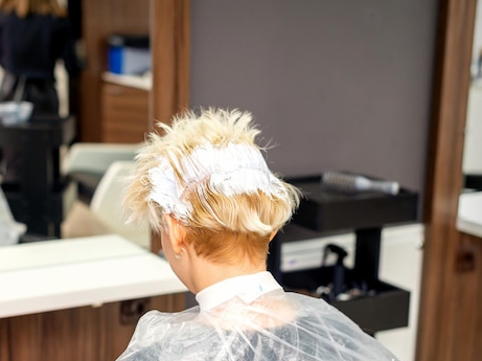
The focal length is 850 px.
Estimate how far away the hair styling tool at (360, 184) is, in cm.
230.1
